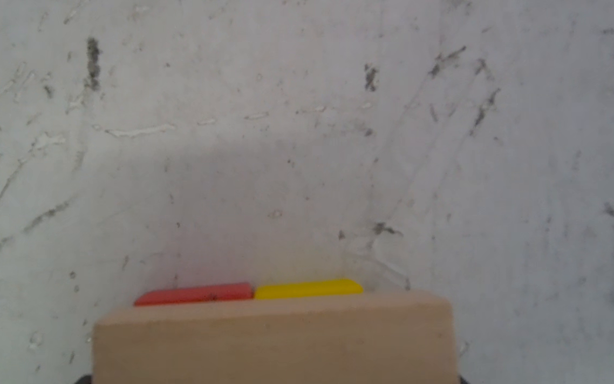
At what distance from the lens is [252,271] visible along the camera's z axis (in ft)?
0.343

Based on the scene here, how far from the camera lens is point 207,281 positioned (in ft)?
0.336

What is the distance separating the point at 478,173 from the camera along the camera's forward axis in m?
0.116

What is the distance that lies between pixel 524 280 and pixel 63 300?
0.133m

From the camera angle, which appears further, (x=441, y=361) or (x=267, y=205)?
(x=267, y=205)

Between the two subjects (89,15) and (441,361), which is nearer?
(441,361)

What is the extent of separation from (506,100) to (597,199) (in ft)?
0.125

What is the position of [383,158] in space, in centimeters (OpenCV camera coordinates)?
(2.2, -0.9, 11.2)

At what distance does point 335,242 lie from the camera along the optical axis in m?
0.109

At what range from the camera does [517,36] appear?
121 millimetres

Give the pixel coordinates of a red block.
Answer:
[195, 294]

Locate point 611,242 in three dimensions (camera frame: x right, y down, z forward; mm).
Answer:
(89, 14, 120)

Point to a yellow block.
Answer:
(306, 289)

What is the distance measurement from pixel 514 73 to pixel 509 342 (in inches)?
2.95

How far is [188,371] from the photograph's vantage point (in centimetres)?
7.2

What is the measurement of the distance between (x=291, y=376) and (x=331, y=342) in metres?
0.010

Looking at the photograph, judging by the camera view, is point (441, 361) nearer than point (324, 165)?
Yes

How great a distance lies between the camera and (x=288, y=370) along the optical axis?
7.5cm

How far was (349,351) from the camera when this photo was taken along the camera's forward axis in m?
0.077
